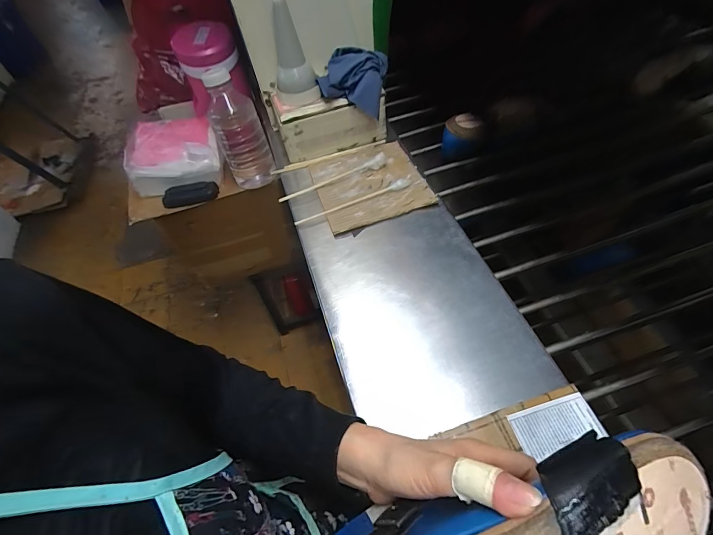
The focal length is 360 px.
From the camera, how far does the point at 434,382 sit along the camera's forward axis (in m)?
0.416

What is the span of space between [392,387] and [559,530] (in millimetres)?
245

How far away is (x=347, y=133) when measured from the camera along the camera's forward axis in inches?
26.27

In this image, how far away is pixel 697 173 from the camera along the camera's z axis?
641mm

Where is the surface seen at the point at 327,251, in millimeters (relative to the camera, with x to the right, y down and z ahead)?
(-44, -24, 548)

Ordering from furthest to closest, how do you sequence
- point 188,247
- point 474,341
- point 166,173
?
point 188,247, point 166,173, point 474,341

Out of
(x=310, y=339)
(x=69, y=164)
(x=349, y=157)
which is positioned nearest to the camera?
(x=349, y=157)

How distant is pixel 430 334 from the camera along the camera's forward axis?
0.451 meters

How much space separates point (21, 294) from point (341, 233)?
1.382 feet

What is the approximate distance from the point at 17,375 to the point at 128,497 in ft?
0.241

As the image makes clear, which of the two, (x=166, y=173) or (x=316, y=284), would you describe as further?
(x=166, y=173)

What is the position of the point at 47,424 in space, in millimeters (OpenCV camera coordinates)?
(-136, 70, 160)

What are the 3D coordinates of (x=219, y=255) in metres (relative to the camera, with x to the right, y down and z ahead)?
(-0.348, -0.030, 0.916)

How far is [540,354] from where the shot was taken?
16.62 inches

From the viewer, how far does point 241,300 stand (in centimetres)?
145.3

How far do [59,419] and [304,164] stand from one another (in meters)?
0.572

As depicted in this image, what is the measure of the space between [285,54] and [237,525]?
114.3 cm

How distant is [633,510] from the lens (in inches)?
7.46

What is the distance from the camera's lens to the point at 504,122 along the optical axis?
686mm

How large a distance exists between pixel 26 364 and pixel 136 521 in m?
0.086

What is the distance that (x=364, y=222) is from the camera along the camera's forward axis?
574mm

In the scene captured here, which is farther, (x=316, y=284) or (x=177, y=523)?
(x=316, y=284)

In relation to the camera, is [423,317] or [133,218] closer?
[423,317]
